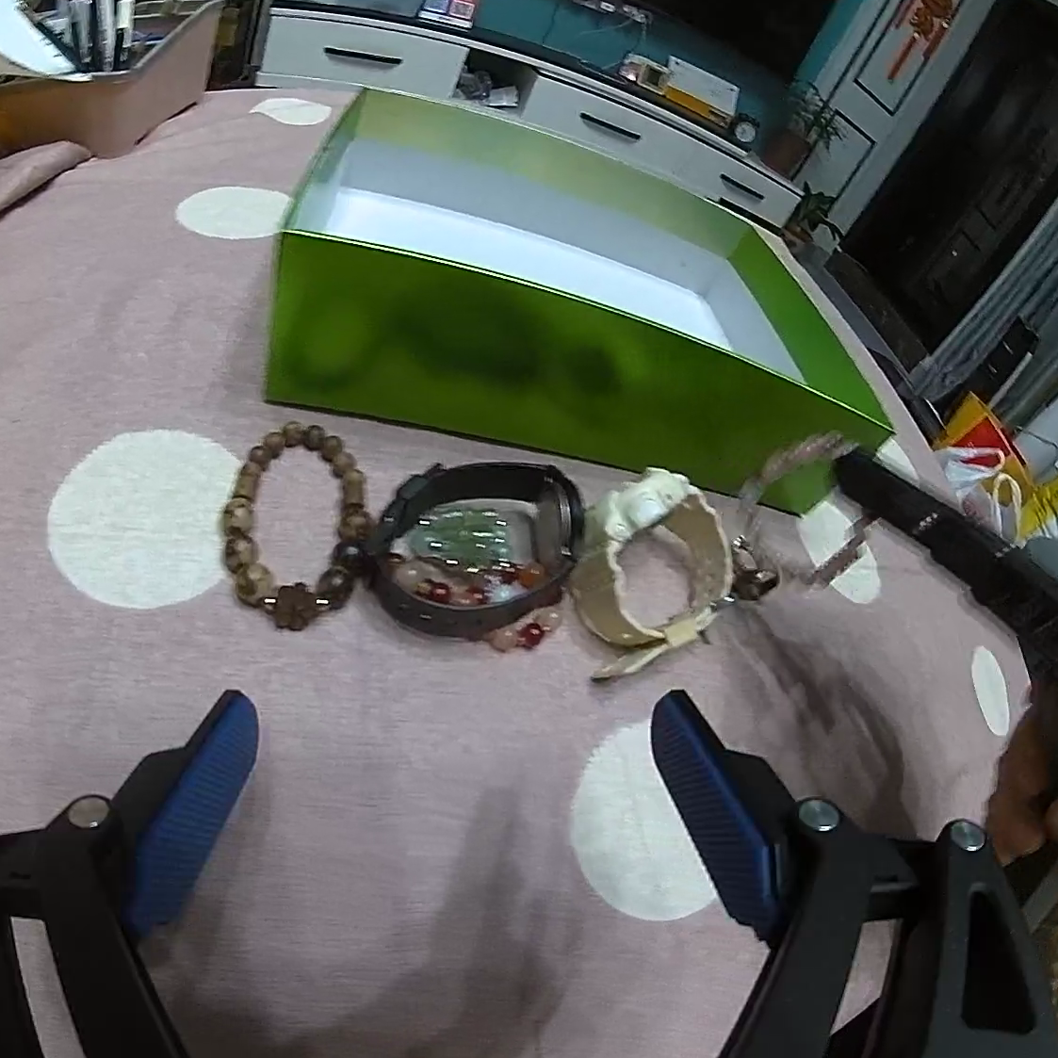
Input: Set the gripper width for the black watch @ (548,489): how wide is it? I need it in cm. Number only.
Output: 6.5
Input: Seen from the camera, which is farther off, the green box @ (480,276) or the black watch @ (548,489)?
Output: black watch
